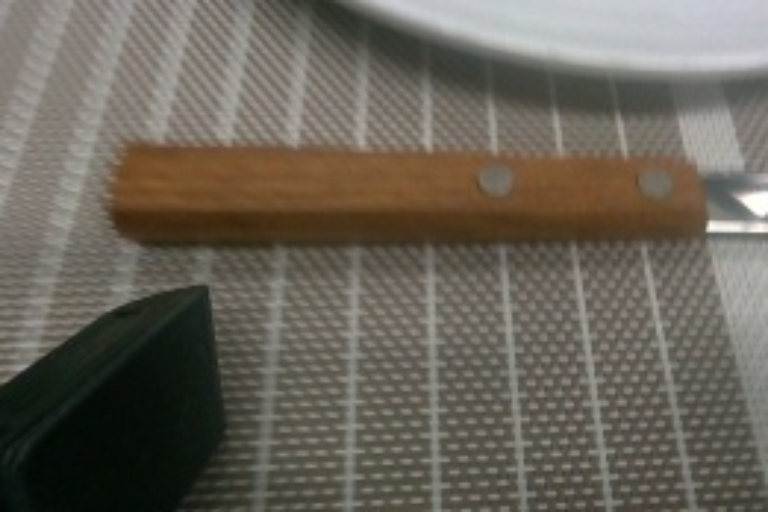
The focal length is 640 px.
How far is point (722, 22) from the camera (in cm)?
13.8
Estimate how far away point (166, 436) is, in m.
0.072
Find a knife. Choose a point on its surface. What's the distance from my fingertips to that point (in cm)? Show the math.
Where the fingertips would meet: at (528, 334), depth ≈ 11.4 cm
Knife: at (413, 195), depth ≈ 10.6 cm
Ahead = object depth - fingertip depth = 10.6 - 11.4 = -0.8 cm
Right of the fingertips ≈ -2.0 cm
Down from the fingertips ≈ -2.3 cm
Straight-line distance = √(ahead² + right² + down²) = √((-0.8)² + (-2.0)² + (-2.3)²) = 3.2 cm
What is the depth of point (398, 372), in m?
0.104
